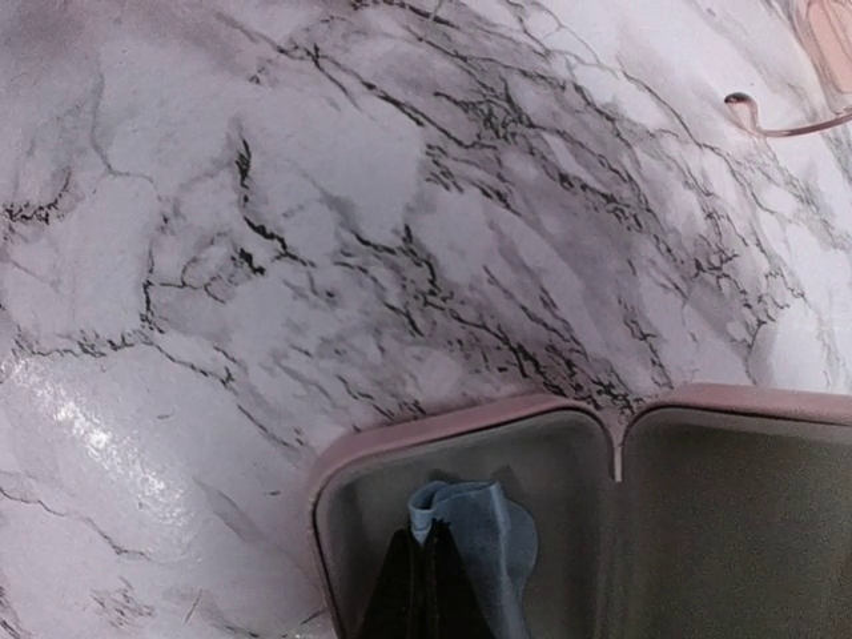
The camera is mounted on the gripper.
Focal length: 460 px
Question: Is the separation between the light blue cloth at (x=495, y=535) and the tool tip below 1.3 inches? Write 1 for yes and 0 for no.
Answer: 1

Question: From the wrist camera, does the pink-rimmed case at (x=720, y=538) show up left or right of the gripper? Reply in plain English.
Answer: I'm going with right.

